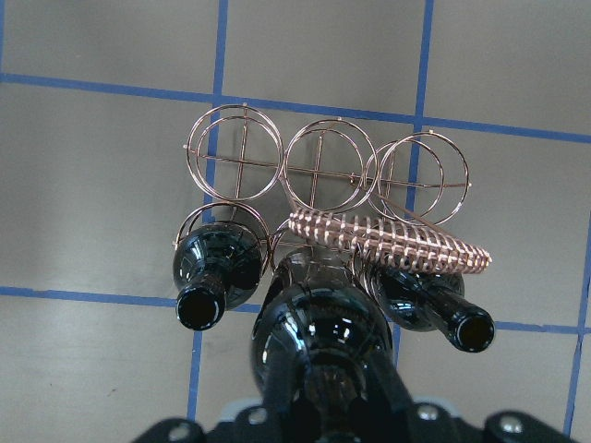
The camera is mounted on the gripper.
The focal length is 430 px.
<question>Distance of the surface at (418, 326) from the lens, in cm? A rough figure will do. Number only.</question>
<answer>34</answer>
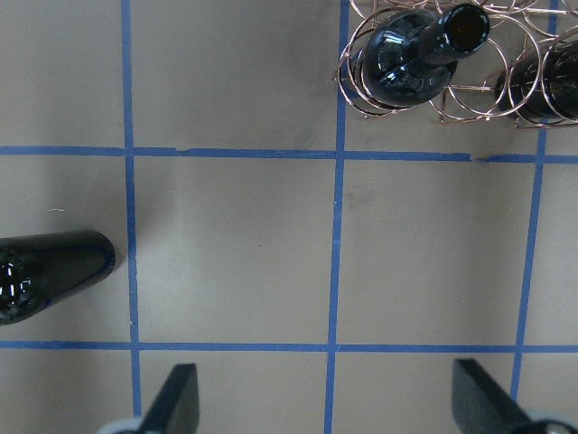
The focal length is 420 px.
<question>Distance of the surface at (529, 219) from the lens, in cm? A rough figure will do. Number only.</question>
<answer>50</answer>
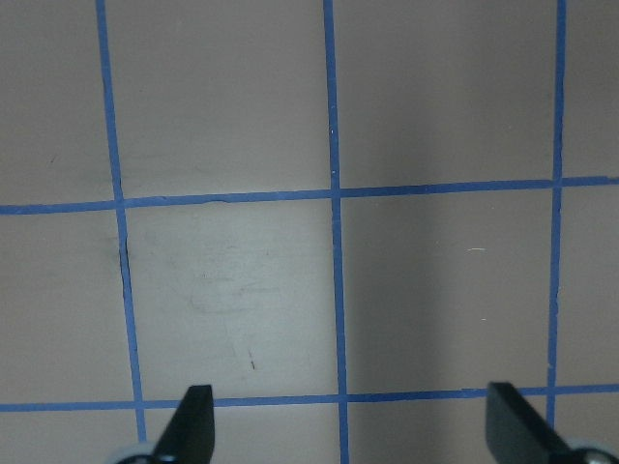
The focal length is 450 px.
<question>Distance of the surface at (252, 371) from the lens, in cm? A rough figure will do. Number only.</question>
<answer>52</answer>
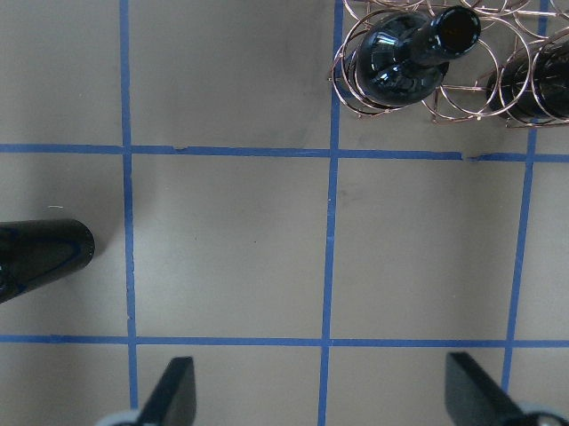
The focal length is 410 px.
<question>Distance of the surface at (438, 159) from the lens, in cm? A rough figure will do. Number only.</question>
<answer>49</answer>
